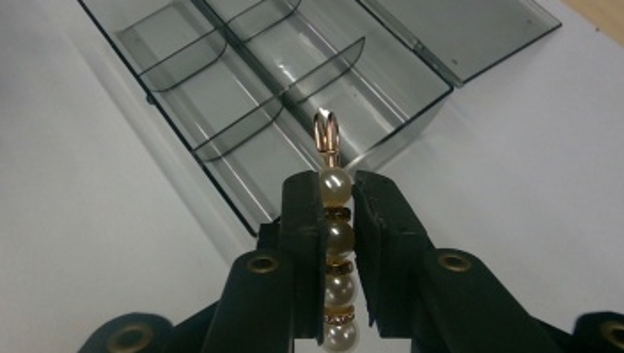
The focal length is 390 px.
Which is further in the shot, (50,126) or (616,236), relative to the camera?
(50,126)

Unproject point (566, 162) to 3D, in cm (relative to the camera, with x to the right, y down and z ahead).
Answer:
(14.7, -0.8, 22.6)

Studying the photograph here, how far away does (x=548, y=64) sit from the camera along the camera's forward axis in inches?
9.79

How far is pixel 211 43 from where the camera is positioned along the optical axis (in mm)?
239

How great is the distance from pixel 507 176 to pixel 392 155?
0.067 metres

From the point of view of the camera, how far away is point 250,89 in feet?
0.782

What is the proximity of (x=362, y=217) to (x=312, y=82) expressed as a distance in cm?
14.8

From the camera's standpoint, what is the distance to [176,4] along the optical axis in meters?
0.260

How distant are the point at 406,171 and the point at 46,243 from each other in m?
0.206

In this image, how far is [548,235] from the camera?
0.212m

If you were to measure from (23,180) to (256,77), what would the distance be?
0.496 feet

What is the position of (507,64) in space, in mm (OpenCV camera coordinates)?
(124, -71, 248)

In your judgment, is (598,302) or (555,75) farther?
(555,75)

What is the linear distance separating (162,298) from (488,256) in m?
0.174

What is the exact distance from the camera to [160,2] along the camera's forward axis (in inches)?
10.06

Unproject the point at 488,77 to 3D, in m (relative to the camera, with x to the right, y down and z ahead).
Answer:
(0.111, -0.062, 0.245)

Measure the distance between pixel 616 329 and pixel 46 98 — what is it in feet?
0.956

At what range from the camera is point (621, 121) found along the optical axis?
235 mm

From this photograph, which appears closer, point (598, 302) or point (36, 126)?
point (598, 302)

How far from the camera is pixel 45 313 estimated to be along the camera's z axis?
0.641 ft

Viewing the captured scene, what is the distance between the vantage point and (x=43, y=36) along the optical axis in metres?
0.257
